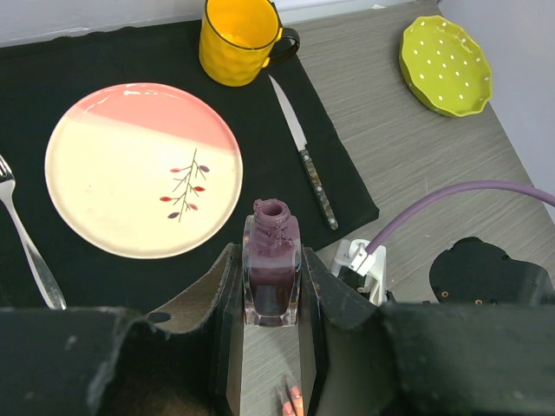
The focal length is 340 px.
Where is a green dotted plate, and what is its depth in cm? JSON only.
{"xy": [446, 71], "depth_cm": 59.9}
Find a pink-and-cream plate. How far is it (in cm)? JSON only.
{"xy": [143, 166], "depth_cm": 38.7}
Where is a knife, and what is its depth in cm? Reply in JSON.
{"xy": [297, 133], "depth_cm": 46.9}
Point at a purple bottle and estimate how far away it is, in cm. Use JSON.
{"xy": [270, 236], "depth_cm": 11.8}
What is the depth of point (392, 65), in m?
0.57
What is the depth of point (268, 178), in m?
0.44
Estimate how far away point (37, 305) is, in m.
0.33
